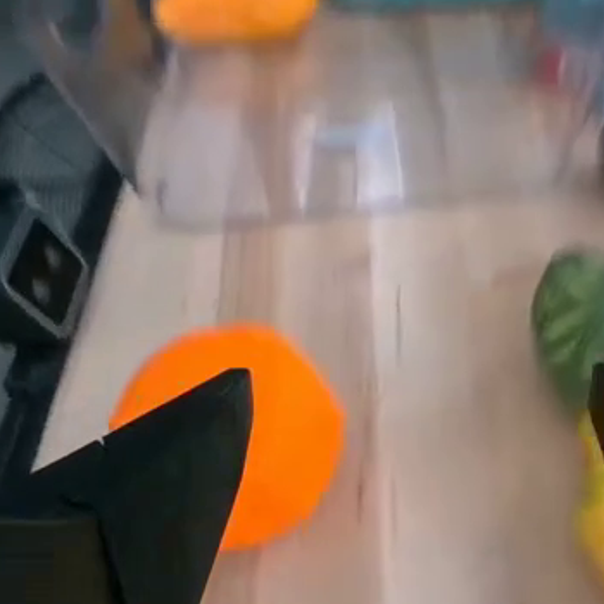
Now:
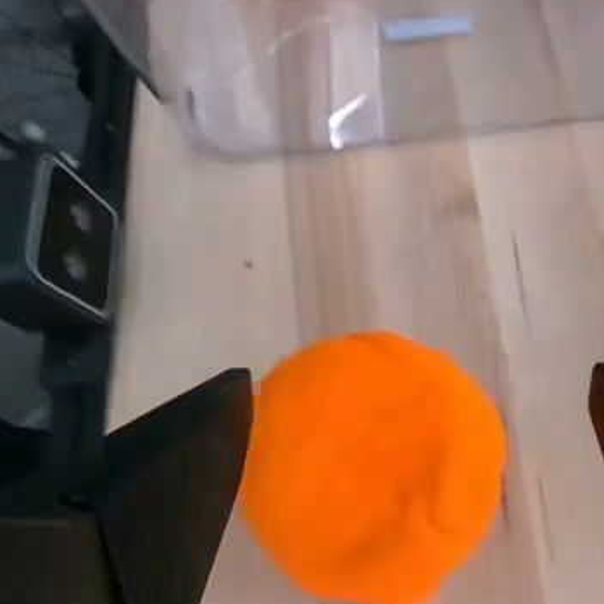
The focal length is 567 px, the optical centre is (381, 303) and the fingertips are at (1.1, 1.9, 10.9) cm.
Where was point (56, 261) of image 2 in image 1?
[25, 282]
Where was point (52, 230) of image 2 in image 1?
[26, 260]
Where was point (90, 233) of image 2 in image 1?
[58, 269]
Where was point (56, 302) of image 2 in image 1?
[21, 312]
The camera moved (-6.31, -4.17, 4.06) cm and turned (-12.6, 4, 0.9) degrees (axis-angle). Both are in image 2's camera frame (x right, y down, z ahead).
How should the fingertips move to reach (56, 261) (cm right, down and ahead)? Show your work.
Same point in image 1: (25, 282)
Lens distortion: small
Without the rotation = (25, 282) rotated by (12.6, -4, -0.9) degrees = (-47, 156)
Shift in y = 156 − 261 = -105 px
Pixels from centre = 156 − 303 = -147 px
Depth = (focal length × move down − pixels from centre × move ahead) / shift = (567 × (-4.17) − (-147) × 4.06) / (-105) = (-2364.39 − (-596.82)) / (-105) = -1767.57 / (-105) = 16.8 cm
Right of the camera = (x − centre x) × depth / focal length = (56 − 381) × 16.8 / 567 = -9.6 cm
Down from the camera = (y − centre y) × depth / focal length = (261 − 303) × 16.8 / 567 = -1.2 cm
From the fingertips = (right, down, depth) − fingertips = (-9.6, -1.2, 16.8) − (1.1, 1.9, 10.9) = (-10.7, -3.1, 5.9) cm
Is that point where the fingertips would close? no
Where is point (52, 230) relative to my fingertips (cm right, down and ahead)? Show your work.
Same point in image 1: (26, 260)
Lens distortion: small
Without the rotation = (26, 260) rotated by (12.6, -4, -0.9) degrees = (-50, 131)
Shift in x = -50 − 52 = -102 px
Pixels from centre = -50 − 381 = -431 px
Depth = (focal length × move right − pixels from centre × move ahead) / shift = (567 × (-6.31) − (-431) × 4.06) / (-102) = (-3577.77 − (-1749.86)) / (-102) = -1827.91 / (-102) = 17.9 cm
Right of the camera = (x − centre x) × depth / focal length = (52 − 381) × 17.9 / 567 = -10.4 cm
Down from the camera = (y − centre y) × depth / focal length = (230 − 303) × 17.9 / 567 = -2.3 cm
From the fingertips = (right, down, depth) − fingertips = (-10.4, -2.3, 17.9) − (1.1, 1.9, 10.9) = (-11.5, -4.2, 7.0) cm
Is that point where the fingertips would close? no
